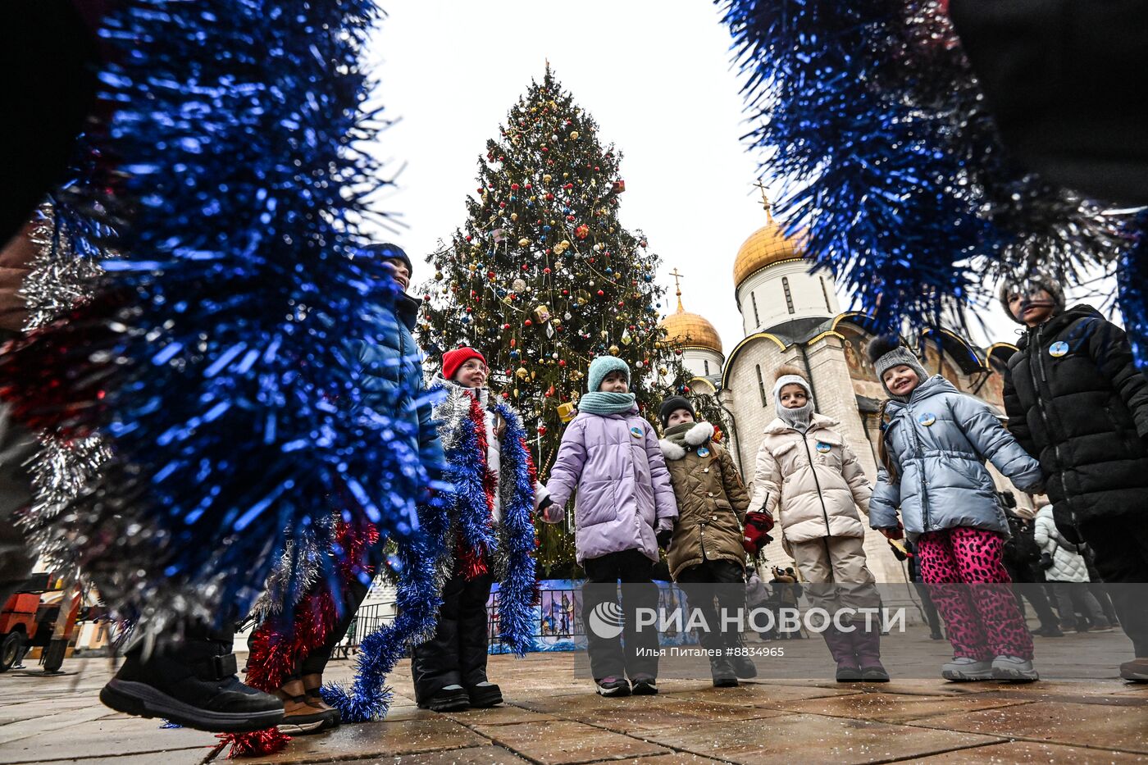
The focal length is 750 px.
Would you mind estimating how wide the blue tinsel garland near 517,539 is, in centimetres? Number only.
10.2
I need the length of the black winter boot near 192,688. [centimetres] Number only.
23.8
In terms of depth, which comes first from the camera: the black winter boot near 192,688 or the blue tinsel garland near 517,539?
black winter boot
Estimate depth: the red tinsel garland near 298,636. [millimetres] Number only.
1635
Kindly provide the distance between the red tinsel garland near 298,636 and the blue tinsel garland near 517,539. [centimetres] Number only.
73.3
